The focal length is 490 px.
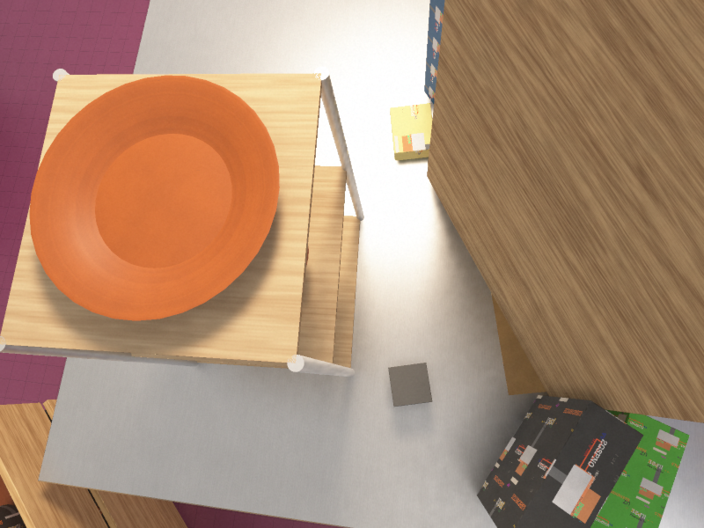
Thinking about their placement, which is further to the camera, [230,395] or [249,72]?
[249,72]

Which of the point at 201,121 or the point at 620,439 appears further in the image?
the point at 620,439

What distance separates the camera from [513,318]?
0.711m

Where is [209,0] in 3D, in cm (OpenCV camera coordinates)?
(-27.5, -51.1, 95.2)

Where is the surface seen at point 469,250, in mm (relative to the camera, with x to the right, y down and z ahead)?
(185, -22, 775)

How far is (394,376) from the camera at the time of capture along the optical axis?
0.698m

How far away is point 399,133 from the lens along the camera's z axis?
0.813 metres

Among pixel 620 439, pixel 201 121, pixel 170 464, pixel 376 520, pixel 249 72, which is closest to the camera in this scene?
pixel 201 121

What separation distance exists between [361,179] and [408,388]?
353 mm

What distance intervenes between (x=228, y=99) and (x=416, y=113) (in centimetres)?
46.8

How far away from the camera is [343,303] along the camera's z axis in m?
0.780

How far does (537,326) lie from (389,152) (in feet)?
1.262

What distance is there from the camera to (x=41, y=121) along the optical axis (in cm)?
168.2

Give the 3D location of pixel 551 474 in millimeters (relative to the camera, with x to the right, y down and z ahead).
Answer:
(205, 217, 505)

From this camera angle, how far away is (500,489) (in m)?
0.615

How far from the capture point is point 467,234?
2.430ft

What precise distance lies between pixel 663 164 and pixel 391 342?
0.534 meters

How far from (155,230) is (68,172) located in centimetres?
9.4

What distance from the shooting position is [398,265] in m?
0.791

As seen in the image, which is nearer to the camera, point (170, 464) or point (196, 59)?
point (170, 464)

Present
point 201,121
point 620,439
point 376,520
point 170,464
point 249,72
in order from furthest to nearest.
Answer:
point 249,72 > point 170,464 > point 376,520 > point 620,439 > point 201,121

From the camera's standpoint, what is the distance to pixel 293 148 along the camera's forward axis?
1.383ft

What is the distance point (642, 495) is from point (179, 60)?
3.332 feet
